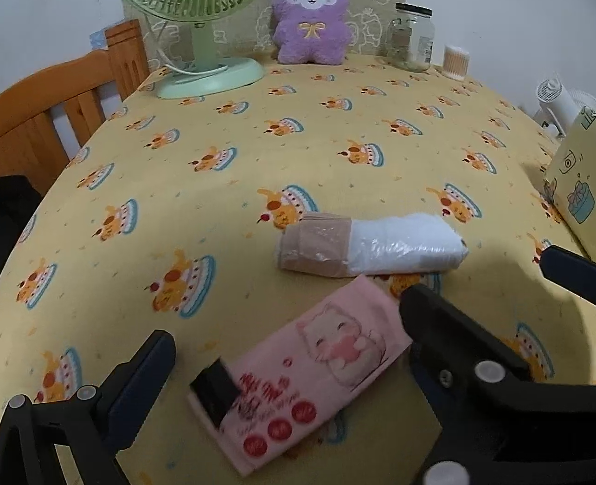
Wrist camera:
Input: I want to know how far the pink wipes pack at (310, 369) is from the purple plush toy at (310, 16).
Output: 51 centimeters
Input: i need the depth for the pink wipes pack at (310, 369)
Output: 10 centimeters
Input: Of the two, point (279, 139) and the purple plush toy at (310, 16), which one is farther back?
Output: the purple plush toy at (310, 16)
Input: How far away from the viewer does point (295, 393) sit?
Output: 9 centimeters
